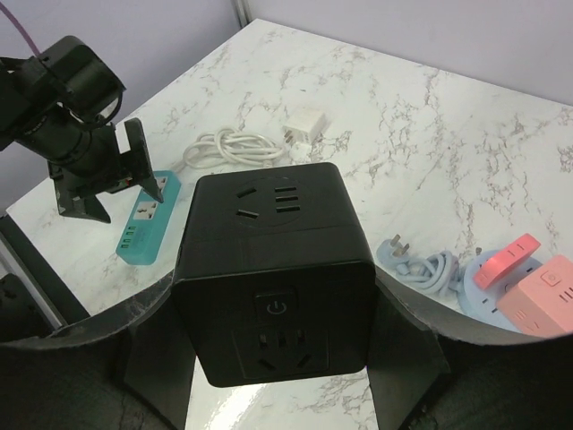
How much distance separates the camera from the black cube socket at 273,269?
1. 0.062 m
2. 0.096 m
2

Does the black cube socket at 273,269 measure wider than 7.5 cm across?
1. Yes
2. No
2

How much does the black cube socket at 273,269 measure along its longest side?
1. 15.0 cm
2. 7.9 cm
2

